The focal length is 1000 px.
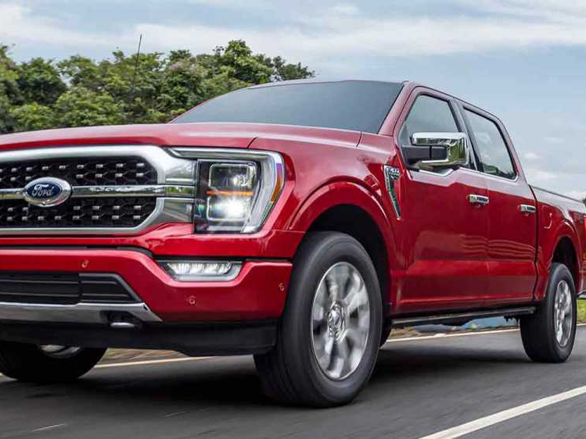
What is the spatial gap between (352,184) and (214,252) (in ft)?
3.48

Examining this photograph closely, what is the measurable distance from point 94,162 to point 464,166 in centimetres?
303

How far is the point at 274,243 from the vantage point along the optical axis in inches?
186

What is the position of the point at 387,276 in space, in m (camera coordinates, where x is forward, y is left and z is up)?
(5.80, -0.55, -0.33)

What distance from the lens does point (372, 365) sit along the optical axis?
5455mm

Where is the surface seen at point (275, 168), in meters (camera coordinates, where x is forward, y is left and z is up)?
(4.77, 0.09, 0.24)

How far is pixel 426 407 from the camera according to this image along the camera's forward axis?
5.38 metres

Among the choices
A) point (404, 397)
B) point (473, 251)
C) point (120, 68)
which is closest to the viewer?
point (404, 397)

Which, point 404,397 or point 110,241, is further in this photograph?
point 404,397

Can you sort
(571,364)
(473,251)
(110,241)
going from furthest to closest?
(571,364)
(473,251)
(110,241)

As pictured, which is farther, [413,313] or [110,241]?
[413,313]

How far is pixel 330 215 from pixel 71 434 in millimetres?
1883

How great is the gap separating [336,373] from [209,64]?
4430cm

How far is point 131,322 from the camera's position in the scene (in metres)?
4.59

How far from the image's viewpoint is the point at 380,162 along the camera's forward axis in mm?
5683

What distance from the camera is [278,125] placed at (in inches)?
203

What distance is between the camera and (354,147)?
18.1 feet

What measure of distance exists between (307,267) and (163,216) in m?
0.79

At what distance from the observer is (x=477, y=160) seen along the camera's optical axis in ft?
24.0

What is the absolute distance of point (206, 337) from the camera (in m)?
4.68

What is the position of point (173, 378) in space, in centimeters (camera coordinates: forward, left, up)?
(633, 76, -101)

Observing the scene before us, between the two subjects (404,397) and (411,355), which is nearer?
(404,397)

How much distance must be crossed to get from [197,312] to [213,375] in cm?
215
